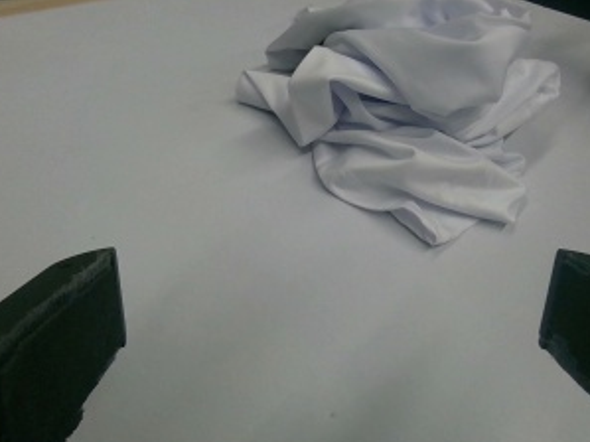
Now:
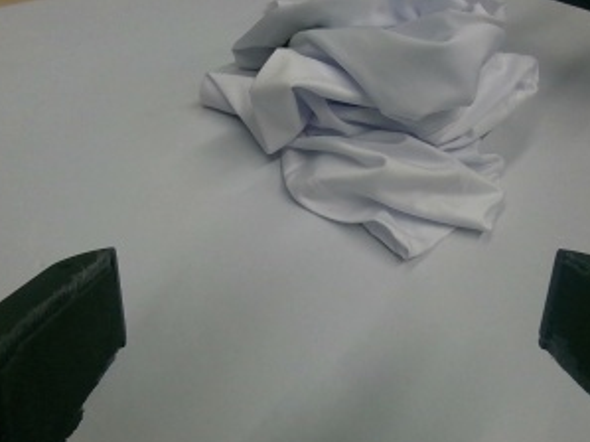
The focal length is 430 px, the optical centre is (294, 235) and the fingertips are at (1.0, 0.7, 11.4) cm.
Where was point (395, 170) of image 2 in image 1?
[423, 162]
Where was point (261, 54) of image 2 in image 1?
[293, 56]
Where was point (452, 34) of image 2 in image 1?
[481, 35]
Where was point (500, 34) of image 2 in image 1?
[525, 36]
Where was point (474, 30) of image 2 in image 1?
[502, 31]
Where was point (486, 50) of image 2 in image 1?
[513, 50]
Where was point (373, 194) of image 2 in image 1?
[402, 184]
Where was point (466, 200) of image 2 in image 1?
[491, 193]
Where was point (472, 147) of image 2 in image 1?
[496, 145]
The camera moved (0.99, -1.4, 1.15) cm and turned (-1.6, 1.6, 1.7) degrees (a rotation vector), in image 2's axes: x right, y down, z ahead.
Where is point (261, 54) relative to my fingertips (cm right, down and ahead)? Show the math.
Match in image 1: (293, 56)
Lens distortion: small, but the parallax is too slight for a reliable depth
Depth by eye ~ 29.1 cm
Right of the camera = (x - centre x) * depth / focal length = (261 - 294) * 29.1 / 430 = -2.2 cm
Down from the camera = (y - centre y) * depth / focal length = (54 - 235) * 29.1 / 430 = -12.2 cm
Offset = (right, down, depth) - fingertips = (-2.2, -12.2, 29.1) - (1.0, 0.7, 11.4) = (-3.2, -12.9, 17.7) cm
Would closing now pinch that exact spot? no
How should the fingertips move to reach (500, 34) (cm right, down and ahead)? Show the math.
Match in image 1: (525, 36)
Lens distortion: small, but the parallax is too slight for a reliable depth
Depth by eye ~ 20.2 cm
Right of the camera = (x - centre x) * depth / focal length = (500 - 294) * 20.2 / 430 = 9.7 cm
Down from the camera = (y - centre y) * depth / focal length = (34 - 235) * 20.2 / 430 = -9.4 cm
Offset = (right, down, depth) - fingertips = (9.7, -9.4, 20.2) - (1.0, 0.7, 11.4) = (8.7, -10.1, 8.8) cm
Would closing now pinch that exact spot? no
